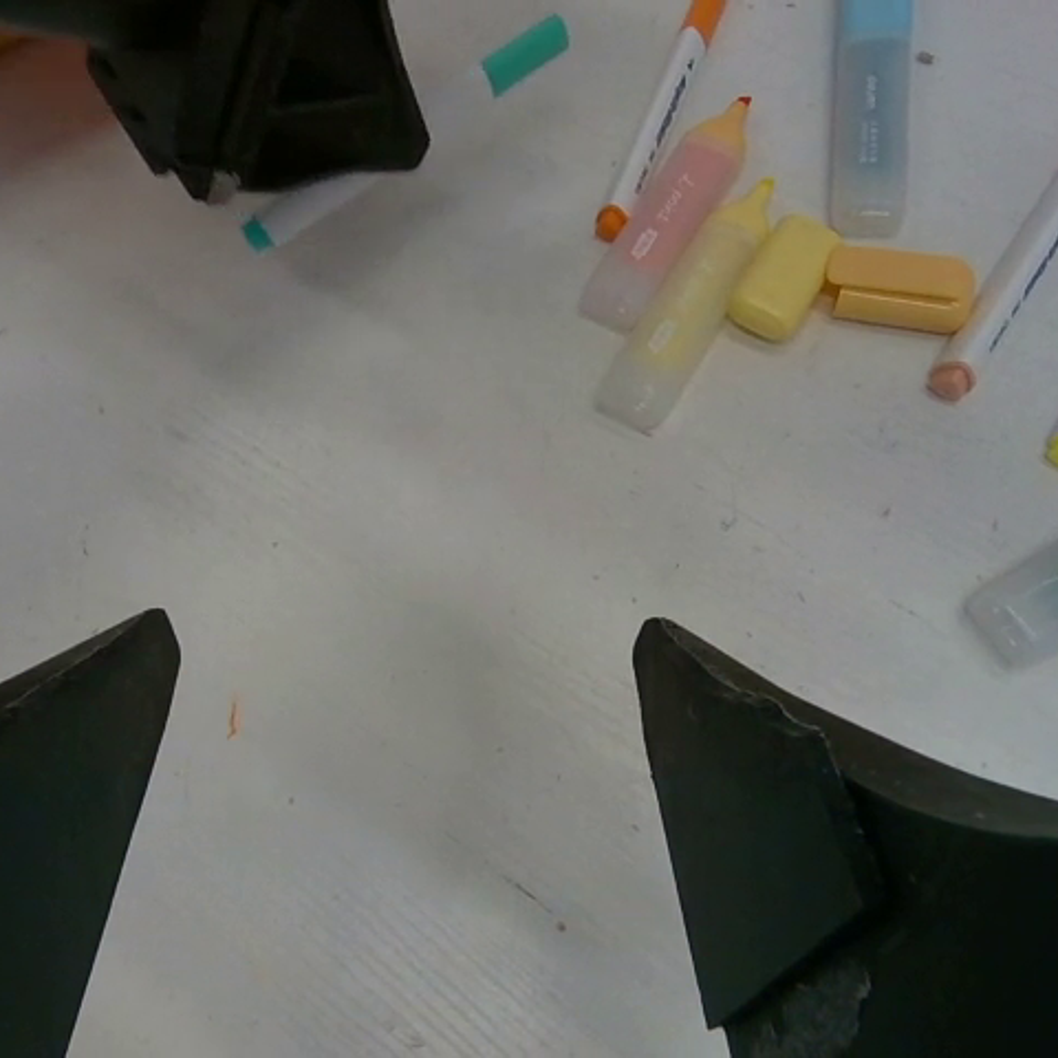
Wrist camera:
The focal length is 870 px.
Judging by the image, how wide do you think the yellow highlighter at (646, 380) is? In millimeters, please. 23 mm
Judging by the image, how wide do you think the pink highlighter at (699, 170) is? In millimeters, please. 24 mm
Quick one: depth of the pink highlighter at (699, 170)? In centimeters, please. 30.2 cm
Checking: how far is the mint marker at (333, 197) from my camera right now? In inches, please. 10.2 in
